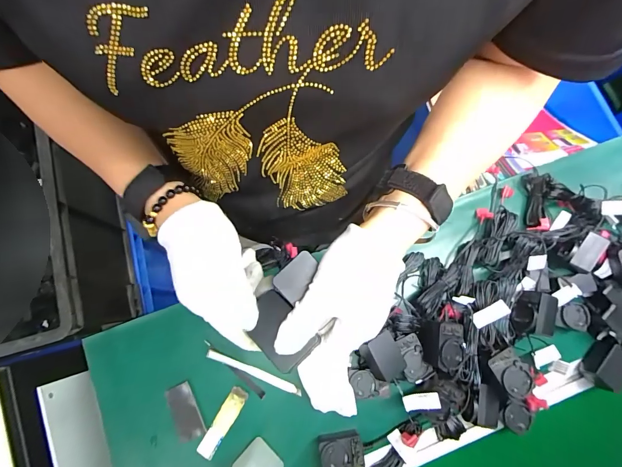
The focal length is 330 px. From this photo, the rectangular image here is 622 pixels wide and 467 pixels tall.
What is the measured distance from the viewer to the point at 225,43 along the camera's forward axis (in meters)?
0.163

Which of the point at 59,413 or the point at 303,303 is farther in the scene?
the point at 59,413

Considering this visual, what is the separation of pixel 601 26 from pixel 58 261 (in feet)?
2.010

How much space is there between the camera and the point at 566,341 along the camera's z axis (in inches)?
19.74

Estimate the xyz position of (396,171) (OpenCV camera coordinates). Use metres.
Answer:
(0.074, -0.053, 0.283)

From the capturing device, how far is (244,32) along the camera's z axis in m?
0.161

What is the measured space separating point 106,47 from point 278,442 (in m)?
0.486

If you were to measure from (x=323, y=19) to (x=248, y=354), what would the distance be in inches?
17.06

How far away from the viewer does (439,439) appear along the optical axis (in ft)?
1.516

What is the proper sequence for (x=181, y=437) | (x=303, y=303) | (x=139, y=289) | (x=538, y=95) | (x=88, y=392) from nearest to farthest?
(x=303, y=303)
(x=538, y=95)
(x=181, y=437)
(x=88, y=392)
(x=139, y=289)

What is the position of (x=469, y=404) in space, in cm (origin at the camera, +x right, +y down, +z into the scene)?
(21.4, 23.1, 44.4)

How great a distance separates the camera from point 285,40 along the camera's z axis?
0.163 m

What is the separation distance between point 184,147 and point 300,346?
0.169 metres

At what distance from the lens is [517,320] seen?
471 millimetres

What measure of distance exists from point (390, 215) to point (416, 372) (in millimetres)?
297

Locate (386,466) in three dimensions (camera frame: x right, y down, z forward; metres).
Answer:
(0.101, 0.315, 0.444)

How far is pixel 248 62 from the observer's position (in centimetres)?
17.2

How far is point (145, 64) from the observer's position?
163 mm

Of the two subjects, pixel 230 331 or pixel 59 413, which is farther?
pixel 59 413

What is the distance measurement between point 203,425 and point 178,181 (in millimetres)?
357

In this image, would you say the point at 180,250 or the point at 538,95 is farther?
the point at 538,95

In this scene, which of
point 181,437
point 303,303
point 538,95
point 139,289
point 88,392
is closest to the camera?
point 303,303

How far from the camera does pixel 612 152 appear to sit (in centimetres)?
57.2
